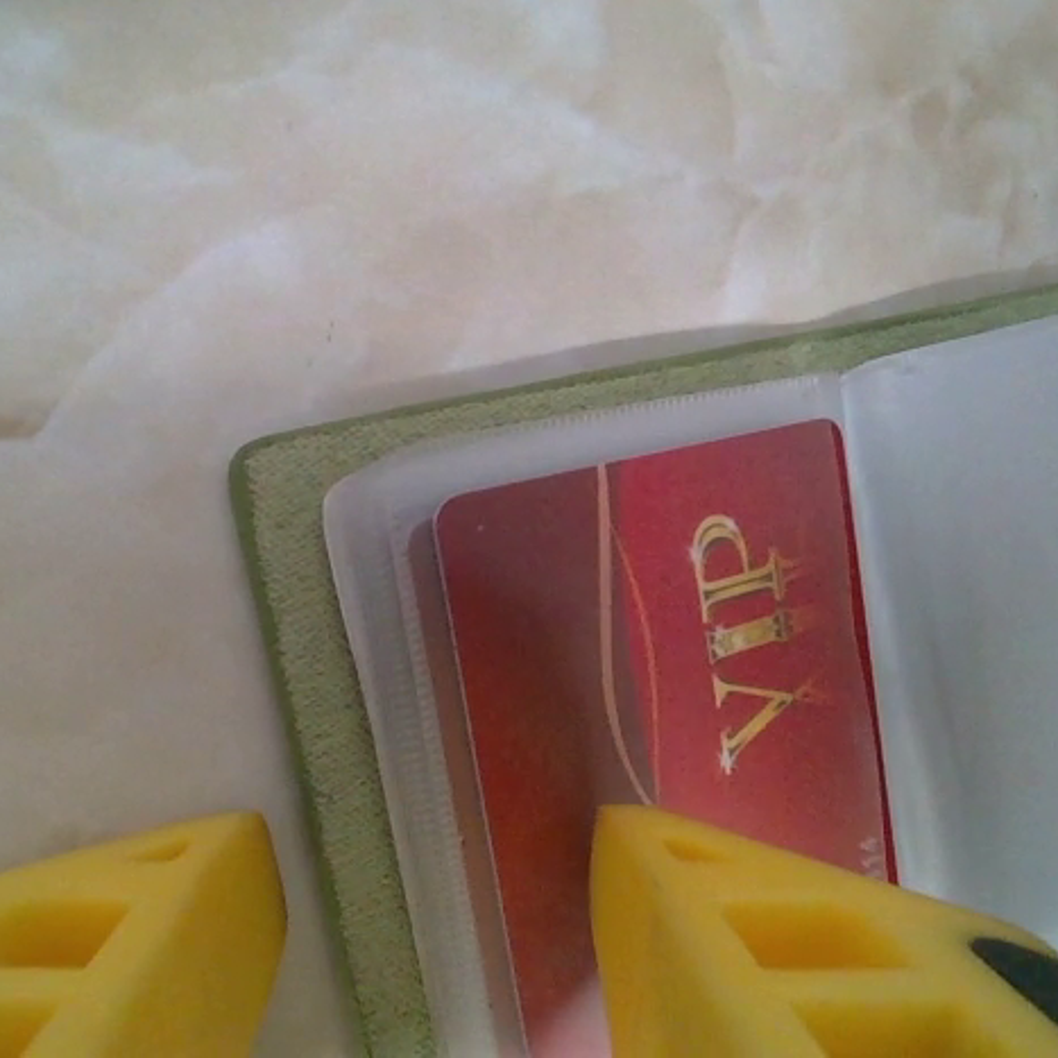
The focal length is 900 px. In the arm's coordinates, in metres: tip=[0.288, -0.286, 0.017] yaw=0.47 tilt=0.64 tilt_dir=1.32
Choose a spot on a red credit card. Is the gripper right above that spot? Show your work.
Red credit card: pixel (653, 610)
Going straight down, the gripper lands at: (423, 847)
Error right in the picture: about 0.026 m
Error up in the picture: about 0.024 m
Picture right, in the arm's axes = (cos(yaw), sin(yaw)) = (cos(0.47), sin(0.47)) = (0.892, 0.453)
Picture up, in the arm's axes = (-sin(yaw), cos(yaw)) = (-0.453, 0.892)
Move = error right * picture right + error up * picture up = 0.026 * (0.892, 0.453) + 0.024 * (-0.453, 0.892) = (0.012, 0.033) m
Goal = tip + move = (0.288, -0.286) + (0.012, 0.033) = (0.300, -0.253) m
Length of the move = sqrt(0.012^2 + 0.033^2) = 0.035 m
Lined up (within 0.02 m)? 0.035 >= 0.02, so no
